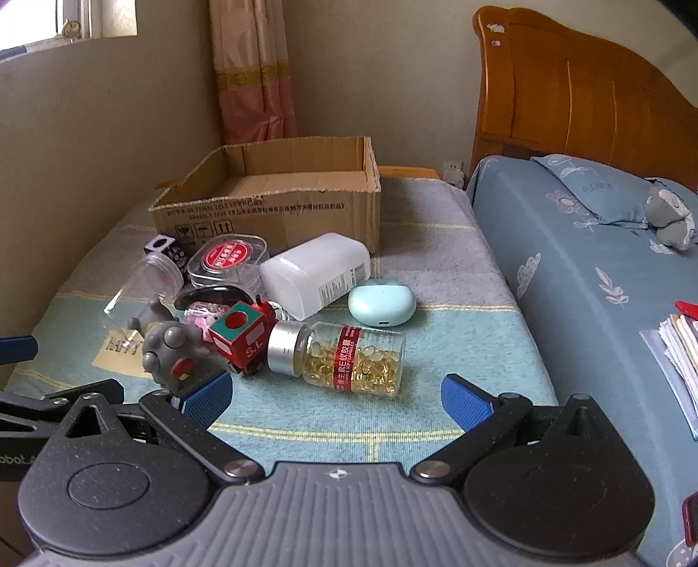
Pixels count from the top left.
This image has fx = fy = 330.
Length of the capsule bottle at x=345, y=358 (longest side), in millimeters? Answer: 92mm end to end.
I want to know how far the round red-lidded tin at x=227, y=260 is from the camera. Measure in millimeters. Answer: Estimated at 295mm.
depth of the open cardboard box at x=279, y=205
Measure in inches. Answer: 12.2in.
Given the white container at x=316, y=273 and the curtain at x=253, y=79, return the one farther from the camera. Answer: It would be the curtain.
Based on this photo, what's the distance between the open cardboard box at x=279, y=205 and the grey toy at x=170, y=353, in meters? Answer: ~0.176m
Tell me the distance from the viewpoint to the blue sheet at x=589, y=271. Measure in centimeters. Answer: About 51.5cm.
